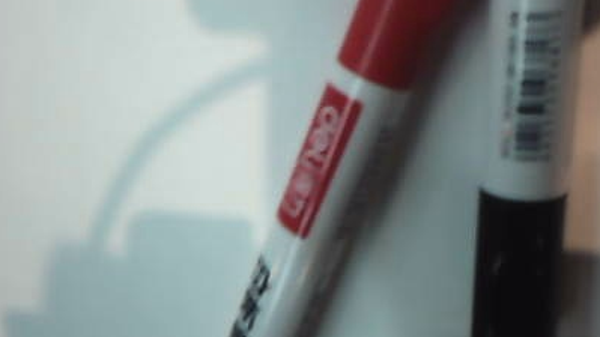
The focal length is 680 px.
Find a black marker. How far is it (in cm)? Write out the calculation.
Pixel: (524, 95)
Opposite edges: (490, 76), (573, 81)
Size in pixels = √((573 - 490)² + (81 - 76)²) = 83 px
Actual size ≈ 1.3 cm
Distance = focal length × actual size / size in pixels = 680 × 1.3 / 83 = 10.7 cm
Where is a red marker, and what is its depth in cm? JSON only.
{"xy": [336, 172], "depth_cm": 12.1}
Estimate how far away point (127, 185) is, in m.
0.153
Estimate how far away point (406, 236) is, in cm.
13.7
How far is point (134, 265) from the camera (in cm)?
15.8
